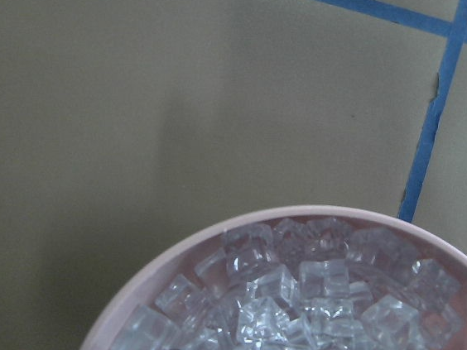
What depth would a depth sensor at the camera report for the ice located at column 322, row 279? Report lengths in cm. Just the number. 19
teleop here, will the ice located at column 322, row 279 fit between the pads at 3 cm open? True or false? true
